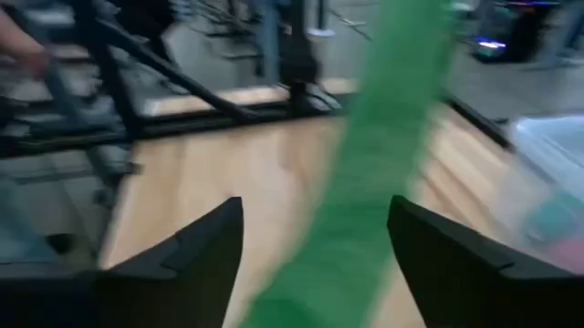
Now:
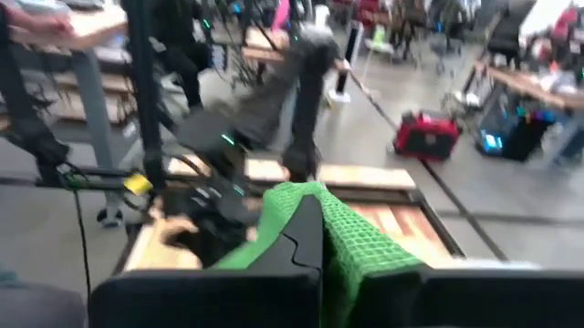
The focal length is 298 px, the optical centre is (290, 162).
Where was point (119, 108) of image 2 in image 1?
[85, 80]
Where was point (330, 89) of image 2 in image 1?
[310, 27]
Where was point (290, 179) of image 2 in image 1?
[291, 94]
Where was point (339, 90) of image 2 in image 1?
[320, 27]
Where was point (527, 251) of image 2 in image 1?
hidden
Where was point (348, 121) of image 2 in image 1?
[337, 53]
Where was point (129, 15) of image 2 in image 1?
out of view
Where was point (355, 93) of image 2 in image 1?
[339, 27]
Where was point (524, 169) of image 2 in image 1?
[527, 67]
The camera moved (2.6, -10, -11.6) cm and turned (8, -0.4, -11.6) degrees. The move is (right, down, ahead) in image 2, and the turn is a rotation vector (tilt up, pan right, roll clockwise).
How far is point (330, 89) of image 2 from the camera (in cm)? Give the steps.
Same point in image 1: (310, 27)
Lens distortion: small
With the camera's turn undone = (310, 27) rotated by (-8, 0.4, 11.6) degrees = (332, 81)
Parallax in y = 81 − 89 = -8 px, too small to triangulate
Estimated depth ≈ 418.0 cm
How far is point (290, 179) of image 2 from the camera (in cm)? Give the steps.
Same point in image 1: (291, 94)
Lens distortion: small
With the camera's turn undone = (291, 94) rotated by (-8, 0.4, 11.6) degrees = (302, 138)
Parallax in y = 138 − 179 = -41 px
Pixels from centre = 138 − 162 = -24 px
Depth = (focal length × move down − pixels from centre × move ahead) / parallax = (298 × (-10) − (-24) × (-11.6)) / (-41) = (-2980 − 278.4) / (-41) = -3258.4 / (-41) = 79.5 cm
